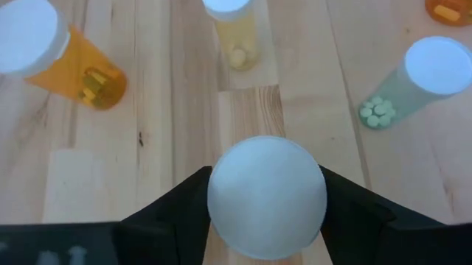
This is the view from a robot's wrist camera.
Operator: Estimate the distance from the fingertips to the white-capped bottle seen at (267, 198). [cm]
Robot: 2.4
